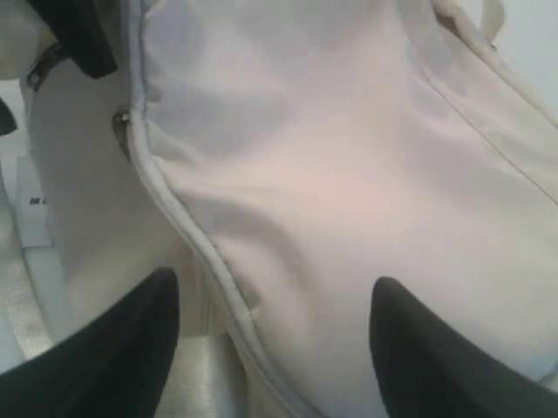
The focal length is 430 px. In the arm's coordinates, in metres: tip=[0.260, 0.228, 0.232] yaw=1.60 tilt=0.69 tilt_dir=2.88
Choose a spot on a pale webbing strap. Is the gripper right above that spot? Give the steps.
Pale webbing strap: at (18, 300)
Spot straight below the gripper: (235, 311)
Offset right in the image ≈ -0.123 m
Offset up in the image ≈ 0.009 m
Image right, in the arm's axes = (cos(yaw), sin(yaw)) = (cos(1.60), sin(1.60)) = (-0.029, 1.000)
Image up, in the arm's axes = (-sin(yaw), cos(yaw)) = (-1.000, -0.029)
Move = offset right * image right + offset up * image up = -0.123 * (-0.029, 1.000) + 0.009 * (-1.000, -0.029) = (-0.005, -0.123) m
Target = tip + move = (0.260, 0.228) + (-0.005, -0.123) = (0.255, 0.105) m
Length of the move = sqrt((-0.005)^2 + (-0.123)^2) = 0.123 m
Lined up (within 0.02 m)? 0.123 >= 0.02, so no
